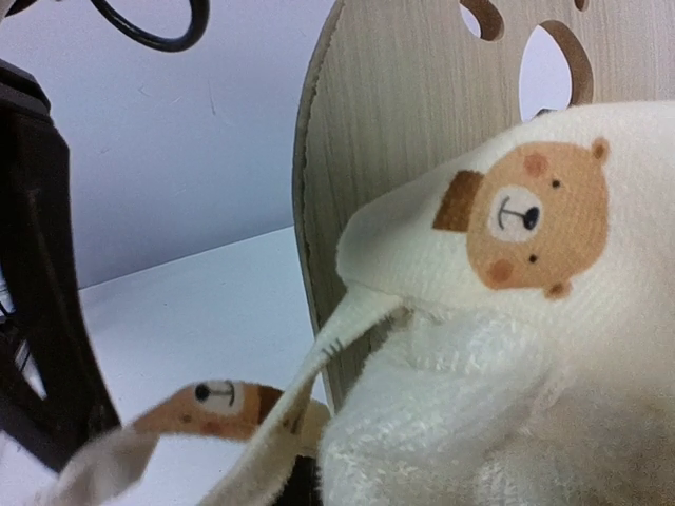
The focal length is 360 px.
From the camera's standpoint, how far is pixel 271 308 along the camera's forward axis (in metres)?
0.324

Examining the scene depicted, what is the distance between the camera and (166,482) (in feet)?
0.543

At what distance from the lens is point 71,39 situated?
321 millimetres

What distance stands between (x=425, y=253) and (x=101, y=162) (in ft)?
1.546

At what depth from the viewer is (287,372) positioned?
0.246 metres

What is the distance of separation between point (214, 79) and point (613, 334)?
48.8cm

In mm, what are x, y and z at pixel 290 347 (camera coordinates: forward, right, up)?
(271, -31, -72)

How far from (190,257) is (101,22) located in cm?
34.1

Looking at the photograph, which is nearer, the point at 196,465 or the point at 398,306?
the point at 398,306

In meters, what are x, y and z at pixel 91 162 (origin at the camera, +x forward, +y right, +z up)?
(0.391, -0.311, 0.118)

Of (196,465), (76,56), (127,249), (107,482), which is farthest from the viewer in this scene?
(127,249)

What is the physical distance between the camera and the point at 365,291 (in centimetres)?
7.3

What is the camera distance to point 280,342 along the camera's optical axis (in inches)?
11.00

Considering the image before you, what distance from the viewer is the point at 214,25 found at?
39.6 cm

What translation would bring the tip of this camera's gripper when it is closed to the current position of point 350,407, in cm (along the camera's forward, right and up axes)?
(-3.5, 0.4, 2.6)

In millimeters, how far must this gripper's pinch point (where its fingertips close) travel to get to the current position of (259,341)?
199

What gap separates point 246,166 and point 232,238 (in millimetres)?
106

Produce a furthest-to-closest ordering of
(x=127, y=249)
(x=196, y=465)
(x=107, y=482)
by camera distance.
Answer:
(x=127, y=249)
(x=196, y=465)
(x=107, y=482)

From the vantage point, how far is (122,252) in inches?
17.61

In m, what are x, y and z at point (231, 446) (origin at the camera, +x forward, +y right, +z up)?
(0.189, -0.059, -0.114)

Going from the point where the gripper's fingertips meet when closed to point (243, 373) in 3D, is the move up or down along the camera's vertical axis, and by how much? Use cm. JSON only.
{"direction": "down", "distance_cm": 3.5}

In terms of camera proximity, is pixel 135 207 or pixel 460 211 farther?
pixel 135 207

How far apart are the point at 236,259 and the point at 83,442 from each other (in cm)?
38.4

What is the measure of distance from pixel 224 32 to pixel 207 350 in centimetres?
39.4

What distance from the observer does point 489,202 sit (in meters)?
0.062

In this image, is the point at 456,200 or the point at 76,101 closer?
the point at 456,200

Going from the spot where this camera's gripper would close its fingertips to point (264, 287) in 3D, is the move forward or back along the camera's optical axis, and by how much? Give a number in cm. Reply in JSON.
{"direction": "forward", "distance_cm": 26.8}
